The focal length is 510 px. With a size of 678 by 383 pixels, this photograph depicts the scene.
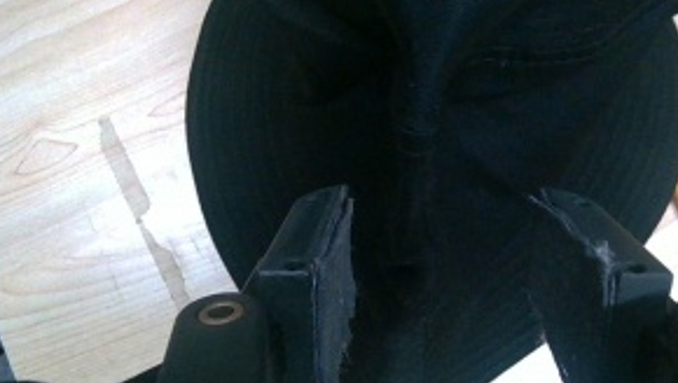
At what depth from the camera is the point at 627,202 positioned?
22.6cm

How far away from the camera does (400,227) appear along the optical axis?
0.438 feet

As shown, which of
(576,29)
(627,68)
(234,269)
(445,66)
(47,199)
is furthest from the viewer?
(47,199)

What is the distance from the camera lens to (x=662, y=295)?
0.224 feet

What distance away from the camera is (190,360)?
0.211ft

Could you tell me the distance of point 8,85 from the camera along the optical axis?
28.1 centimetres

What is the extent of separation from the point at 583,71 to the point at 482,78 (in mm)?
35

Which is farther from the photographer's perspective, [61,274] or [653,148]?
[61,274]

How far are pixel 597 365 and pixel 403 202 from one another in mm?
63

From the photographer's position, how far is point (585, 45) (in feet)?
0.481

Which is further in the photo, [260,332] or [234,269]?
[234,269]

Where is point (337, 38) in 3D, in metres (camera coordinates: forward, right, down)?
(0.160, 0.000, -0.047)

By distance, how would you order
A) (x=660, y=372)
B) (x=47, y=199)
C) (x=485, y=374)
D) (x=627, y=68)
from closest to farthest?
(x=660, y=372) < (x=627, y=68) < (x=485, y=374) < (x=47, y=199)

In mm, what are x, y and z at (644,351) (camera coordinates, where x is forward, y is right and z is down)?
(70, 45, 24)

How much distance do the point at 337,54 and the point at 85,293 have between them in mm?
172

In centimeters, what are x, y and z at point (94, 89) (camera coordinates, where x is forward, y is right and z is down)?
(27.6, -12.4, -5.2)

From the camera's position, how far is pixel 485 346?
0.694 ft

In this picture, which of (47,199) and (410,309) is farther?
(47,199)

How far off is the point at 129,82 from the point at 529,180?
0.206 meters

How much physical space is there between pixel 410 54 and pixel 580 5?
6.7 centimetres

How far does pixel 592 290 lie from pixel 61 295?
24.6 cm

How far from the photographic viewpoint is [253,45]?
259mm

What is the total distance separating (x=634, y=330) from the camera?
0.070 metres
